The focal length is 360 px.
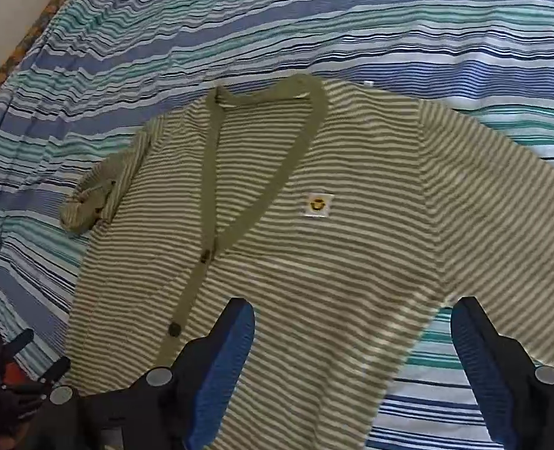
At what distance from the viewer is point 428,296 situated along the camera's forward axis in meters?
0.26

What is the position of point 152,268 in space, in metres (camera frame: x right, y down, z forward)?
(-0.153, 0.053, 0.420)

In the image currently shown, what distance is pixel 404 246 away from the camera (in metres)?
0.29

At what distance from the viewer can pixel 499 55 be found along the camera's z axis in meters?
0.32

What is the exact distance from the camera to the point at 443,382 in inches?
9.27

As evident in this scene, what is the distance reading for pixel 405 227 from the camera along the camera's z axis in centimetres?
29.5

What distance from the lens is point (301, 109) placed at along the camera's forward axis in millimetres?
412

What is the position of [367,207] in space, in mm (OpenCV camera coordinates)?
(82, -15, 321)

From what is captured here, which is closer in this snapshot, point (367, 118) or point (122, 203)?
point (367, 118)

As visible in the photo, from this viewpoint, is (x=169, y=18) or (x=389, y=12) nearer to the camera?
(x=389, y=12)

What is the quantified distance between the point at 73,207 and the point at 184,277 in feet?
1.02

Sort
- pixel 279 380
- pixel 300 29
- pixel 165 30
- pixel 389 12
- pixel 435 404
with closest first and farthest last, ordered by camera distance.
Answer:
pixel 435 404, pixel 279 380, pixel 389 12, pixel 300 29, pixel 165 30

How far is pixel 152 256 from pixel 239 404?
212 mm

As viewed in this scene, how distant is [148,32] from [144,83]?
0.24 m

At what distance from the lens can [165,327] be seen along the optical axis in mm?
371

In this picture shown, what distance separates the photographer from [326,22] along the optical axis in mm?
475

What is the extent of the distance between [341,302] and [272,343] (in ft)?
0.24

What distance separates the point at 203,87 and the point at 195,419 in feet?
1.75

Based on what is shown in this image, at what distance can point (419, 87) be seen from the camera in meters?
0.34

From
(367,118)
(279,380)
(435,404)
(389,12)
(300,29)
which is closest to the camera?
(435,404)

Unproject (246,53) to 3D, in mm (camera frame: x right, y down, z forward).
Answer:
(-56, -266, 526)

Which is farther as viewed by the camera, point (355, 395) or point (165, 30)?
point (165, 30)

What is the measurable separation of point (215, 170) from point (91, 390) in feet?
1.07
